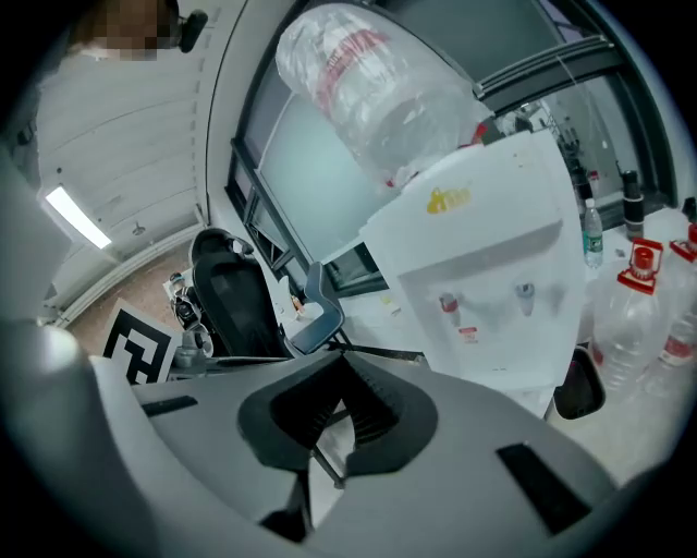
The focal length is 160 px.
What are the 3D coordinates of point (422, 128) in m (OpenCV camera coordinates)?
(0.120, -0.227, 0.194)

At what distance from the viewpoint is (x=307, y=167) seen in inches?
45.70

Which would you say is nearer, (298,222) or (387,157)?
(387,157)

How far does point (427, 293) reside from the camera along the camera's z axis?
263 mm

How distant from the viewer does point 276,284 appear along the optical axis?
94.48 inches

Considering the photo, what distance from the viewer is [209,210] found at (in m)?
2.479

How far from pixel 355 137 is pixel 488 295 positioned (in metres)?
0.347

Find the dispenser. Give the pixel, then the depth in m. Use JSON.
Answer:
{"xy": [490, 271], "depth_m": 0.187}

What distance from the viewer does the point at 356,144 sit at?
250mm

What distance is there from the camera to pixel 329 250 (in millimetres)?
1508

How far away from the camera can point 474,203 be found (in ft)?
0.499

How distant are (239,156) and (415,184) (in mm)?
2271

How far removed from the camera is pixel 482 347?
0.839ft

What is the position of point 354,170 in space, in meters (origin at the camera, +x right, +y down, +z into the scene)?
(0.060, -0.661, 0.960)

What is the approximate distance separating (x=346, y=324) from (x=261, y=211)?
1852 mm

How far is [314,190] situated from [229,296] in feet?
3.613

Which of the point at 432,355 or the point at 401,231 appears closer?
the point at 401,231

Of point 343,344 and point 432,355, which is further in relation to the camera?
point 343,344
